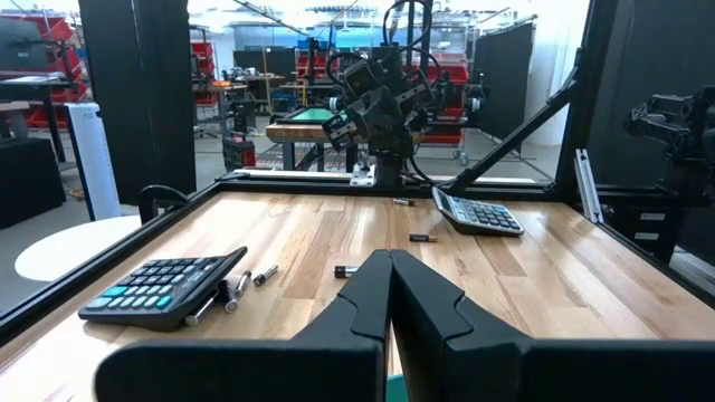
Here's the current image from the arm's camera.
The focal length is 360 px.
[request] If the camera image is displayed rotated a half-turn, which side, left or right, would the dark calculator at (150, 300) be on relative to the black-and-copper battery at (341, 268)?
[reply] right
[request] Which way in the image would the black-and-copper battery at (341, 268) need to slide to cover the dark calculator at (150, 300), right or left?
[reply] left
